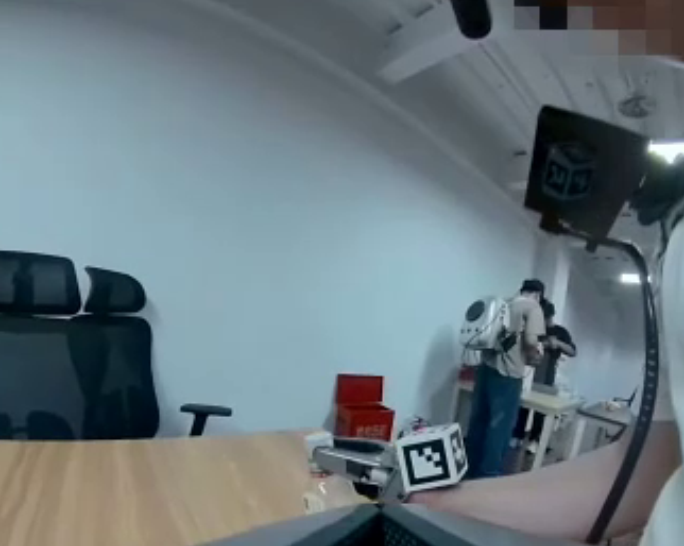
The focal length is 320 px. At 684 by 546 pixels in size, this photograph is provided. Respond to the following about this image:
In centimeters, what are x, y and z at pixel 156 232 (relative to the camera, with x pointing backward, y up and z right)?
(-127.2, 18.6, -74.9)

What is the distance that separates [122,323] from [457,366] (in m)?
2.12

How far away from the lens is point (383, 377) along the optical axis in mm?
1813

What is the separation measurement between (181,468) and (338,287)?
1.24 metres

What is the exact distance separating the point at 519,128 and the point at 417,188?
93.3 cm

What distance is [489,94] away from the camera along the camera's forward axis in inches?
74.01

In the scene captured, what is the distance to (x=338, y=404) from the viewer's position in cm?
166.4

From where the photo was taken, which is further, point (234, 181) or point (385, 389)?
point (385, 389)

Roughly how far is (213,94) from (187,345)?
1.09 m

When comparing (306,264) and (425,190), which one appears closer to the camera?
(306,264)

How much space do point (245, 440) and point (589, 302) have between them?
4186mm

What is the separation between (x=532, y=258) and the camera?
282.3cm

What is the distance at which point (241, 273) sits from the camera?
1.46 m

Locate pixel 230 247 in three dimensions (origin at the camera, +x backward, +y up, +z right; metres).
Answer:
(-1.439, 0.121, -0.490)

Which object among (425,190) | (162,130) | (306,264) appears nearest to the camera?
(162,130)

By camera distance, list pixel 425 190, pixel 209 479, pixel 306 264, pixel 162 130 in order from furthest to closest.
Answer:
1. pixel 425 190
2. pixel 306 264
3. pixel 162 130
4. pixel 209 479

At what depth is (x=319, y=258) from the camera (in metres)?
1.66

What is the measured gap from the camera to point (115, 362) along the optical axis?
3.382ft

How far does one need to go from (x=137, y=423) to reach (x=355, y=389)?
109.4 centimetres

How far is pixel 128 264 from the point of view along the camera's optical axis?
47.71 inches

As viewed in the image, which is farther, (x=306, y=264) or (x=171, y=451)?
(x=306, y=264)

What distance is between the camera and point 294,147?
5.223ft

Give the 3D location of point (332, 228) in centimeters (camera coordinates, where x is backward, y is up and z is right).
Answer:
(-169.6, 23.0, -5.0)
